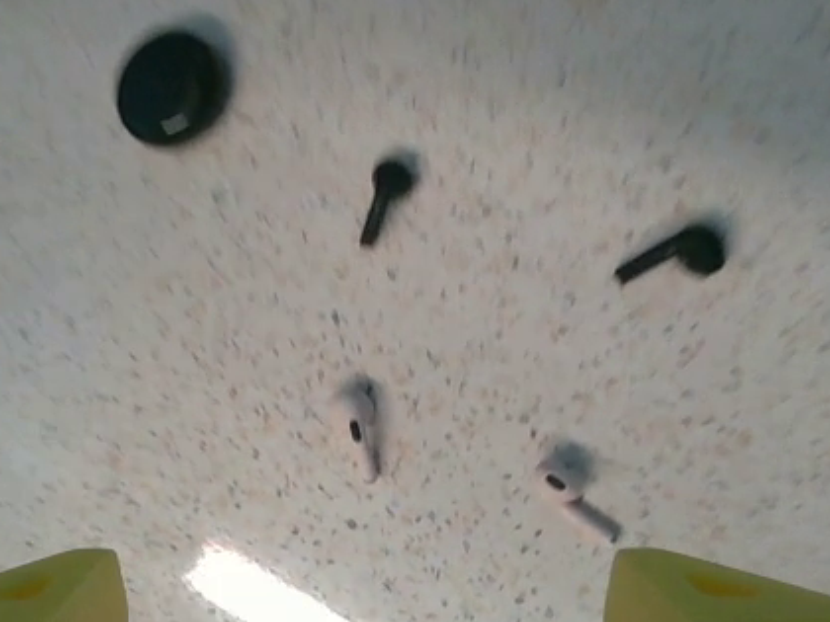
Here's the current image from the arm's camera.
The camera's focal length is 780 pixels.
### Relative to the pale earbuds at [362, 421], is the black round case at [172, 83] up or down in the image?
Up

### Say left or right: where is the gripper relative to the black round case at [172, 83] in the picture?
Right

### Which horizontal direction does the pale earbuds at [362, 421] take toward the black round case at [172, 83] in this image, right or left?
Left

